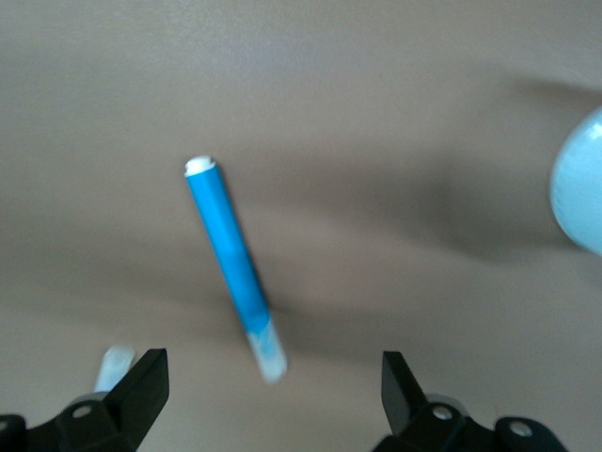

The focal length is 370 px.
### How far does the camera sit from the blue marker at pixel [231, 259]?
19.2 cm

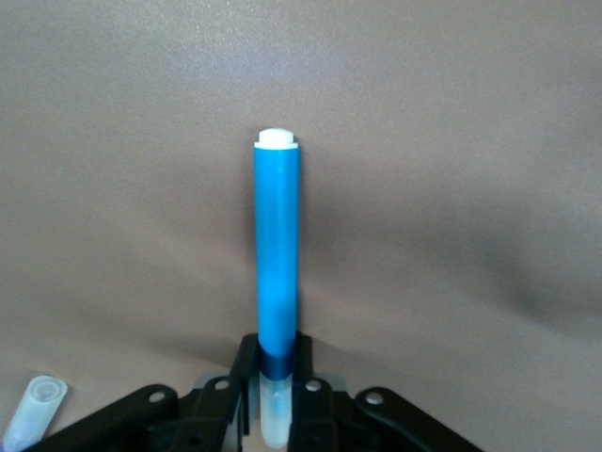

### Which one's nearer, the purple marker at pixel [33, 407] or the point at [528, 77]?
the point at [528, 77]

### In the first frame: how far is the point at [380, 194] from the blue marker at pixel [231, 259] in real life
8.4 cm

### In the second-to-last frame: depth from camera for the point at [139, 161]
18.5 cm

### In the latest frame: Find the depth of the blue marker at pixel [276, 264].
13.1 cm

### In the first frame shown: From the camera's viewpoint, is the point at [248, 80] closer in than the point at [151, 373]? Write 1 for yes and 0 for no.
0

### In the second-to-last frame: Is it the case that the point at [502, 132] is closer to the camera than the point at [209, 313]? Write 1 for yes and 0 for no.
1

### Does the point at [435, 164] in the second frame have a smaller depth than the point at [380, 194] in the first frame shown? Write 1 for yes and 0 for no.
1

